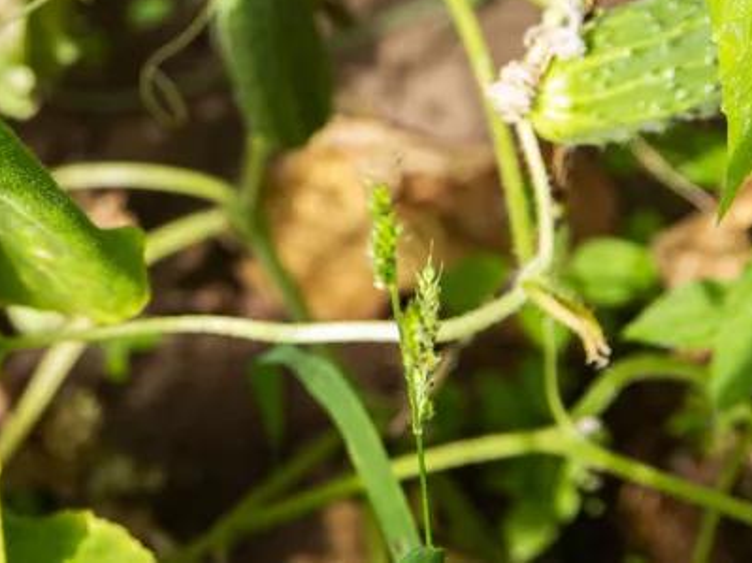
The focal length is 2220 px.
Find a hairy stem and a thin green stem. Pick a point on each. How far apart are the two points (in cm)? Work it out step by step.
Hairy stem: at (485, 80), depth ≈ 62.7 cm
Thin green stem: at (215, 330), depth ≈ 60.7 cm
Offset across the image ≈ 10.4 cm
Depth offset = 62.7 - 60.7 = 2.0 cm
Distance = sqrt(offset across the image^2 + depth offset^2) = sqrt(10.4^2 + 2.0^2) = 10.6 cm
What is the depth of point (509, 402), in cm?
75.8
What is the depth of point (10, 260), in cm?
58.1
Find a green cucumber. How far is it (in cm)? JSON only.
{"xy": [272, 40], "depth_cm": 67.0}
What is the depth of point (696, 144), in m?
0.710
